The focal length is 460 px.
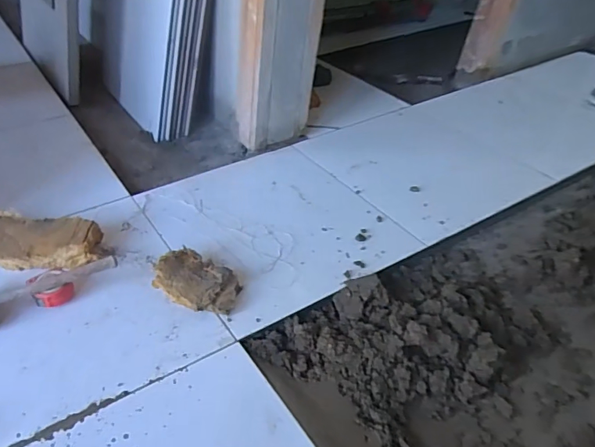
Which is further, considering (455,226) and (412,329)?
(455,226)

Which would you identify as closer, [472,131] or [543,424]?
[543,424]

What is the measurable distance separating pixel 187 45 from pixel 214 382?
3.103ft

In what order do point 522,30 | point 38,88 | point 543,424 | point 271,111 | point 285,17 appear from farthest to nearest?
point 522,30, point 38,88, point 271,111, point 285,17, point 543,424

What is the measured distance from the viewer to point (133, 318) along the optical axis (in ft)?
2.726

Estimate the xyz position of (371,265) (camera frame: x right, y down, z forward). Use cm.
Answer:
(14.5, 9.0, 102.1)

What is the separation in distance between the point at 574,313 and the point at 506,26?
1.149 metres

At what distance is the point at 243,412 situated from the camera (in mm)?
725

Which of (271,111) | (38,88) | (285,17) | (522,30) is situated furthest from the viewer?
(522,30)

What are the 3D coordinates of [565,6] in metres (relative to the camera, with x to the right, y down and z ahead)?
(0.972, -0.814, 1.945)

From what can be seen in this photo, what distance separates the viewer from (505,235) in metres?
1.230

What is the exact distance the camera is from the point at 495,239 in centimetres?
121.4

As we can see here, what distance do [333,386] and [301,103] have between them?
2.648 ft

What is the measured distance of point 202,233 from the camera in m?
1.033

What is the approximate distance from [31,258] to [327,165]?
2.609 feet

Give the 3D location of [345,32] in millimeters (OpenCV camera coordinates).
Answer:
(225, -997, 2498)

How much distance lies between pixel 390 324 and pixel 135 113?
3.541 feet

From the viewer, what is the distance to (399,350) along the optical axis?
0.856 metres

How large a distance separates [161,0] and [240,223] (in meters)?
0.653

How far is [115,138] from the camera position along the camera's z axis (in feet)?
4.510

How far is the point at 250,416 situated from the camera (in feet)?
2.366

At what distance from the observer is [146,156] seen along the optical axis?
4.322ft

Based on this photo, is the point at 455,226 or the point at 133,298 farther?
the point at 455,226
